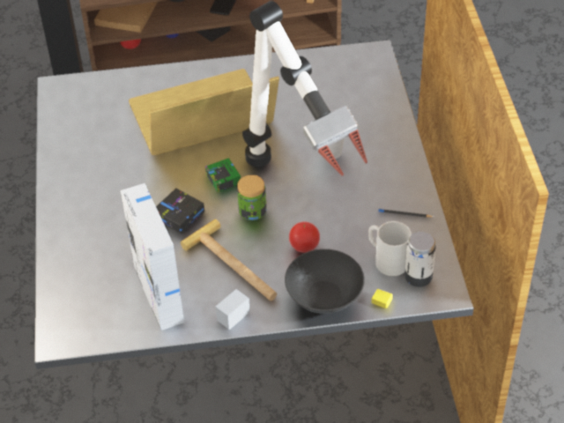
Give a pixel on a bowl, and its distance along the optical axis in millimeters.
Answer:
(324, 280), 2873 millimeters

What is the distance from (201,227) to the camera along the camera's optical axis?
3006 millimetres

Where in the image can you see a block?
(382, 298)

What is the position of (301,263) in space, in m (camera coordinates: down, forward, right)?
(0.125, 2.863, 0.048)

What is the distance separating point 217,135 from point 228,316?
0.648 metres

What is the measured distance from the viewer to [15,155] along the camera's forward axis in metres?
4.484

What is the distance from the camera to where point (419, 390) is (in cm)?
372.1

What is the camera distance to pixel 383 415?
3.663m

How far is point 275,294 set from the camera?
2835mm

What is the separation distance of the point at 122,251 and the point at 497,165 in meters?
0.948

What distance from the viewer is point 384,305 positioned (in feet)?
9.216

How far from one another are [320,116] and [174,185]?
489mm

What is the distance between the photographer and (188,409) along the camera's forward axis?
12.127 feet

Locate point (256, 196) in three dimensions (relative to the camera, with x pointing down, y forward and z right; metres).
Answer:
(-0.038, 2.953, -0.065)

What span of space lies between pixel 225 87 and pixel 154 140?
0.332 m

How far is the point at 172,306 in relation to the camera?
274.2 centimetres

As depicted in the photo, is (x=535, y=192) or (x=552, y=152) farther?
(x=552, y=152)

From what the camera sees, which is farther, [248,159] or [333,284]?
[248,159]

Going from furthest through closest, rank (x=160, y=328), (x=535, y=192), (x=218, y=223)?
1. (x=218, y=223)
2. (x=160, y=328)
3. (x=535, y=192)
